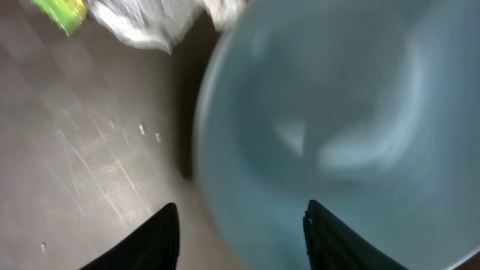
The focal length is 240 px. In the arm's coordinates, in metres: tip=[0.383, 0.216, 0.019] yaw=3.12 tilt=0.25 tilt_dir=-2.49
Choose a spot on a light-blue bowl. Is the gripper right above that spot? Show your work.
Light-blue bowl: at (337, 121)
Where the gripper would land: (226, 189)
Gap right in the picture ≈ 0.056 m
Gap up in the picture ≈ 0.032 m
Picture right, in the arm's axes = (cos(yaw), sin(yaw)) = (cos(3.12), sin(3.12)) = (-1.000, 0.022)
Picture up, in the arm's axes = (-sin(yaw), cos(yaw)) = (-0.022, -1.000)
Move = gap right × picture right + gap up × picture up = 0.056 × (-1.000, 0.022) + 0.032 × (-0.022, -1.000) = (-0.057, -0.031) m
Target = tip + move = (0.383, 0.216) + (-0.057, -0.031) = (0.326, 0.185) m
Distance to move = √((-0.057)² + (-0.031)²) = 0.065 m
Lined up (within 0.02 m)? 0.065 ≥ 0.02, so no
